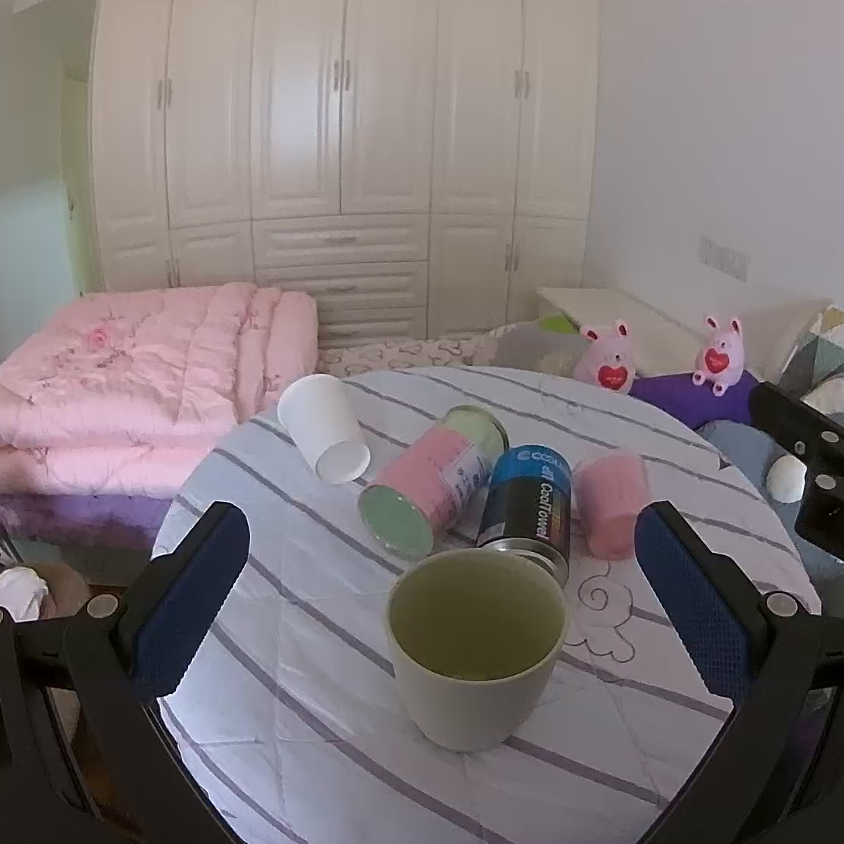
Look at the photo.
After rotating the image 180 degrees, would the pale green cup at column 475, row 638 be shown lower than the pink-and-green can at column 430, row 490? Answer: no
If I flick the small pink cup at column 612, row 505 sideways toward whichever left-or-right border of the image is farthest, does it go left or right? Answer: left
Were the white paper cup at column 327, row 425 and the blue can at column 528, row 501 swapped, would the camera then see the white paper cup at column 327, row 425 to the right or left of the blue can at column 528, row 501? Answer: right
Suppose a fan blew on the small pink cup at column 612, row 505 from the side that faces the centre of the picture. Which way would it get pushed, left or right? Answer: right
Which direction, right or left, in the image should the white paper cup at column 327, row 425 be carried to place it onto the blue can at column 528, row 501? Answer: right
